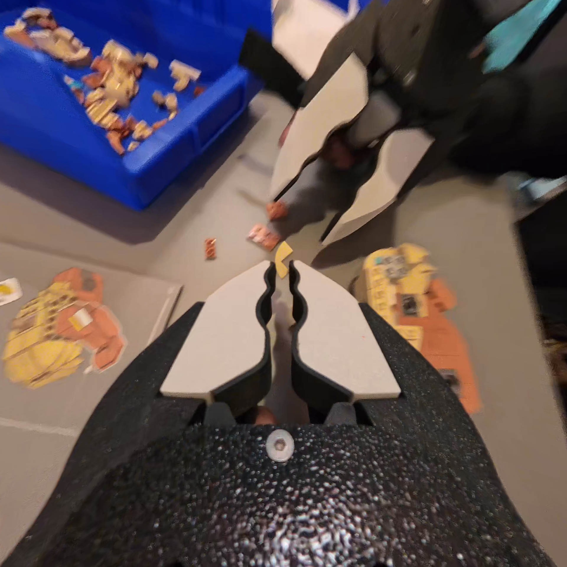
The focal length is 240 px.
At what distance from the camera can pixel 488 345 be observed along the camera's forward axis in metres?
0.202

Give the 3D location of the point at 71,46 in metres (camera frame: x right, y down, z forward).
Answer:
(-0.216, -0.241, 0.242)

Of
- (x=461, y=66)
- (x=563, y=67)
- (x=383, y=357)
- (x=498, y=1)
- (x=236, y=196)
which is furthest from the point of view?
(x=563, y=67)

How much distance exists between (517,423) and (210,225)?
283 mm

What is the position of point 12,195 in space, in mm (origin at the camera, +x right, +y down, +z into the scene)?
(-199, -65, 175)

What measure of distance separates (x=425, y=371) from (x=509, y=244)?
0.954 feet

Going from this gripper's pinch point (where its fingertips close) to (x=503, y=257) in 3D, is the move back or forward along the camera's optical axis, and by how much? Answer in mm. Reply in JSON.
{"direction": "forward", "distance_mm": 108}

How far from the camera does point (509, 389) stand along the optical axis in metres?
0.189

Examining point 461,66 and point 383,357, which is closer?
point 383,357

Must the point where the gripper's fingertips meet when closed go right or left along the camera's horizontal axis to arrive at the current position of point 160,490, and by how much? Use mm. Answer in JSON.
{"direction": "left", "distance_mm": 21}

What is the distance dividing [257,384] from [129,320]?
12.3 cm

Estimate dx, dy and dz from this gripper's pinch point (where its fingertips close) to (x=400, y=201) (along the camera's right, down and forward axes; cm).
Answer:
(12.7, -7.8, 11.3)

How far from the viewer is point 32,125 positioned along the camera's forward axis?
0.141 m

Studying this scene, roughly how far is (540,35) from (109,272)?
931 mm

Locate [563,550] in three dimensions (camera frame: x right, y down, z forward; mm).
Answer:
(177, 168, 150)

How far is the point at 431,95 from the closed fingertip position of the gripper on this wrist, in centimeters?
13.9

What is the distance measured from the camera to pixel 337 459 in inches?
1.85

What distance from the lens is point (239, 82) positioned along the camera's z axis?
0.660 ft

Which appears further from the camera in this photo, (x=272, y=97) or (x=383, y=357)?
(x=272, y=97)

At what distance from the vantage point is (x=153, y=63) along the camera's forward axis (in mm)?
258

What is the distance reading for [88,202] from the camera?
185mm

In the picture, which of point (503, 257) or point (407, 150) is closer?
point (407, 150)

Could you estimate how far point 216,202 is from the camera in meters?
0.209

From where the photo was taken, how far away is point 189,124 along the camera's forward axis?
0.168 m

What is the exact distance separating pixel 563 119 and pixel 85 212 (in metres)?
0.466

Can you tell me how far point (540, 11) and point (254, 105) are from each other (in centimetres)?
120.9

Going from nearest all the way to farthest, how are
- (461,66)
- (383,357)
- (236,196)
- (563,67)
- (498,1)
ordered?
(383,357) < (498,1) < (461,66) < (236,196) < (563,67)
